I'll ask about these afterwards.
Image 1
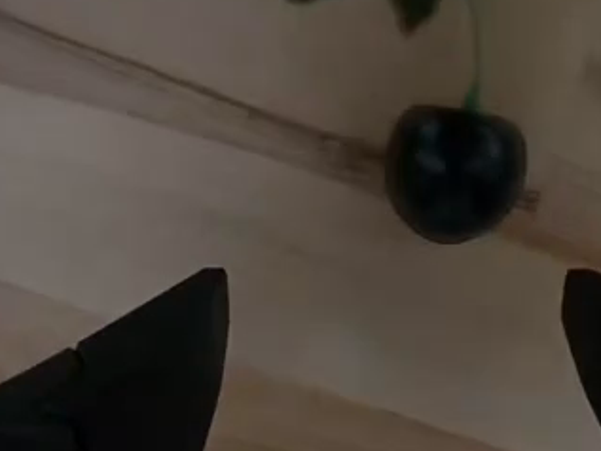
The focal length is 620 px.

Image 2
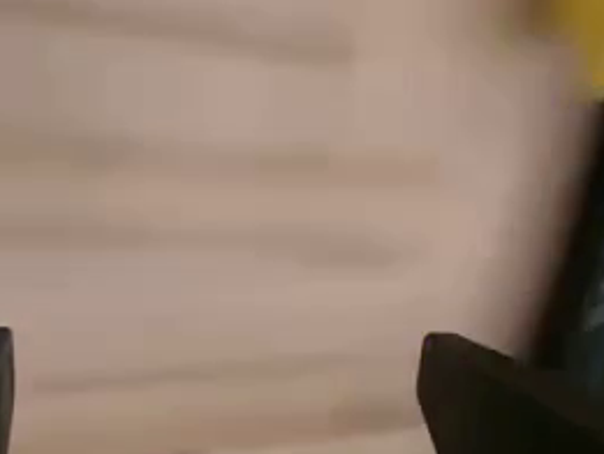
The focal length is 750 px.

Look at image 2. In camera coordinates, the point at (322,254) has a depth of 217mm.
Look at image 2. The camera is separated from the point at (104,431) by 198mm.
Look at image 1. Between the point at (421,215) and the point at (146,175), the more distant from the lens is the point at (146,175).
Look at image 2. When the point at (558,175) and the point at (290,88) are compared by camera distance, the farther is the point at (558,175).
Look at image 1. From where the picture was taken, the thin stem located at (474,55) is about 120mm away.
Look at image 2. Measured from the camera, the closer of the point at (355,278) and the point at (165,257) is the point at (165,257).
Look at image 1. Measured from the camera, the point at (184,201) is 134mm away.
